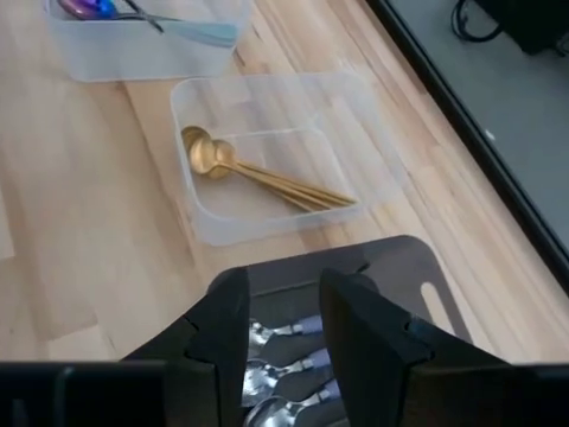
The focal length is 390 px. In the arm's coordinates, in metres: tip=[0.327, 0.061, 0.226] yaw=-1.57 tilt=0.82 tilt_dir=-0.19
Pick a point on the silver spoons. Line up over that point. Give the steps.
Silver spoons: at (259, 380)
Spot straight below the gripper: (207, 359)
Gap right in the image: about 0.042 m
Gap up in the image: about -0.016 m
Image right, in the arm's axes = (cos(yaw), sin(yaw)) = (cos(-1.57), sin(-1.57)) = (0.001, -1.000)
Image up, in the arm's axes = (-sin(yaw), cos(yaw)) = (1.000, 0.001)
Move = gap right * image right + gap up * image up = 0.042 * (0.001, -1.000) + (-0.016) * (1.000, 0.001) = (-0.016, -0.042) m
Target = tip + move = (0.327, 0.061) + (-0.016, -0.042) = (0.311, 0.019) m
Distance to move = sqrt((-0.016)^2 + (-0.042)^2) = 0.045 m
Lined up to begin with (within 0.02 m)? 0.045 >= 0.02, so no
